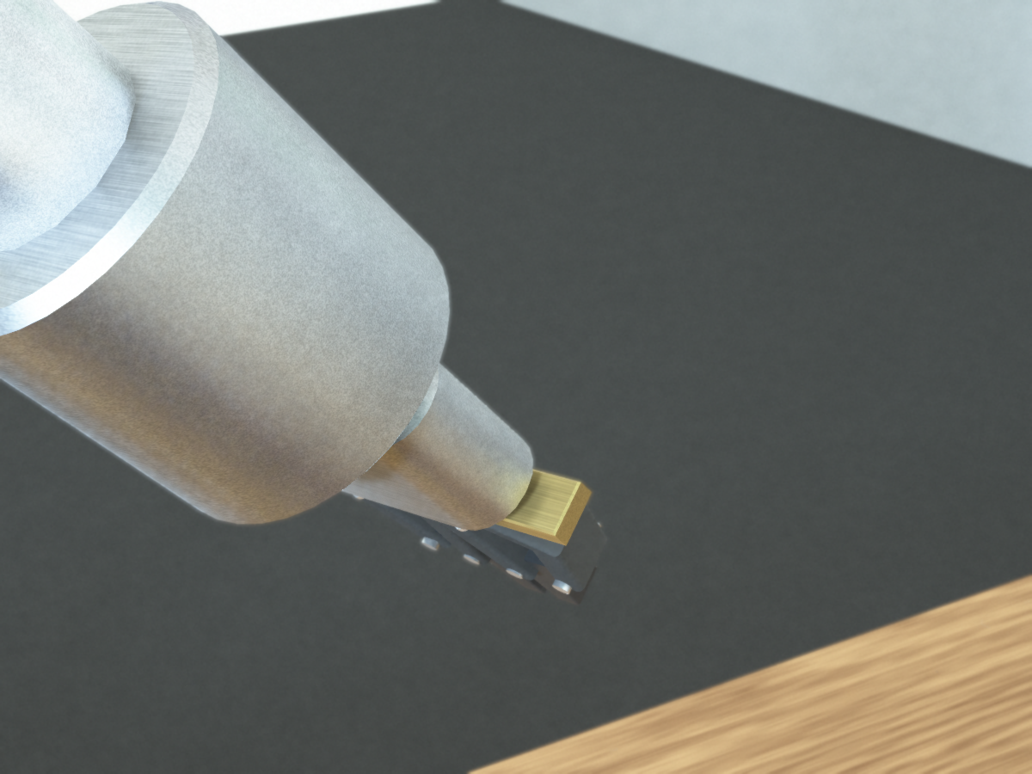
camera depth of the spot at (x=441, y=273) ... 32.4 centimeters.
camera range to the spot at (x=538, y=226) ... 336.2 centimeters.
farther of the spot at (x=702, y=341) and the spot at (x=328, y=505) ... The spot at (x=702, y=341).
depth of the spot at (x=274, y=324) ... 28.1 centimeters.
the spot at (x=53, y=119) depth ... 25.8 centimeters.
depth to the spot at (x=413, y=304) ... 30.7 centimeters.
